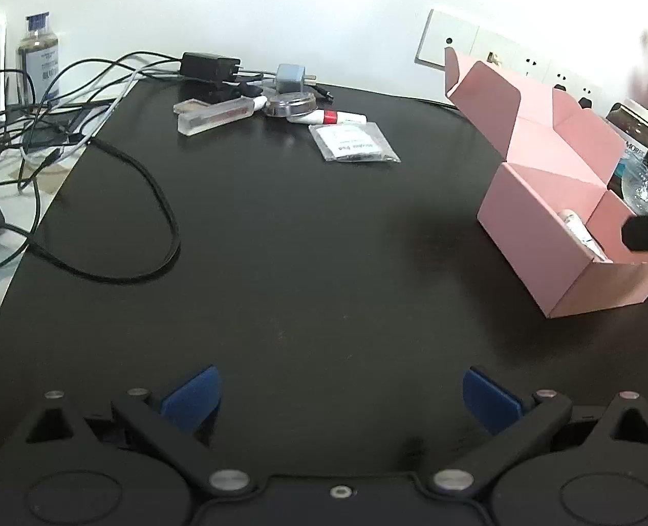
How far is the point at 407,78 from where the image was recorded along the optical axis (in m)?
0.547

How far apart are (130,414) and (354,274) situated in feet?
0.543

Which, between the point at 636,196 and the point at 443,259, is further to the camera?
the point at 636,196

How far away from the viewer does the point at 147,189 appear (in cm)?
24.8

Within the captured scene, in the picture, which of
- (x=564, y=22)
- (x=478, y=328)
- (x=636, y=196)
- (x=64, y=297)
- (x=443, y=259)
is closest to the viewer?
(x=64, y=297)

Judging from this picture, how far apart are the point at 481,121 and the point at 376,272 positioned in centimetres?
18.0

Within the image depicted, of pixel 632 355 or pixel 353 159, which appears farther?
pixel 353 159

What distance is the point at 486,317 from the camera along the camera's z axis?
22.2 centimetres

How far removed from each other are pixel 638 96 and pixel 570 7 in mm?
320

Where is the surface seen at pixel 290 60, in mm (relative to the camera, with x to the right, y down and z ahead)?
(-51, -296, 500)

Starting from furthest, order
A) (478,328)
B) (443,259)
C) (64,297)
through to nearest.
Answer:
1. (443,259)
2. (478,328)
3. (64,297)

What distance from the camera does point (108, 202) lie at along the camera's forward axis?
0.755 ft

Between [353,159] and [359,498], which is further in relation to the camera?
[353,159]

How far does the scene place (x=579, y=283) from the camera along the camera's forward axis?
21.0cm

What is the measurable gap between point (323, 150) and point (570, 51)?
58.4 centimetres

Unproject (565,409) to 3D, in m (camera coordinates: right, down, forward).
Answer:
(0.059, 0.036, 0.075)

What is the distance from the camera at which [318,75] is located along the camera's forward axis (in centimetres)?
52.4

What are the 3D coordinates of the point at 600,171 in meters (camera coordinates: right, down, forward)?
(0.299, -0.103, 0.328)

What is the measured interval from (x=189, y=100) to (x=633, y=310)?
49.6 cm

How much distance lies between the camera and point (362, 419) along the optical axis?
0.156 m

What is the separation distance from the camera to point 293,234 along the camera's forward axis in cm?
24.2

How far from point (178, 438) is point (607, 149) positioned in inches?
17.91

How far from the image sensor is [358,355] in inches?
7.21
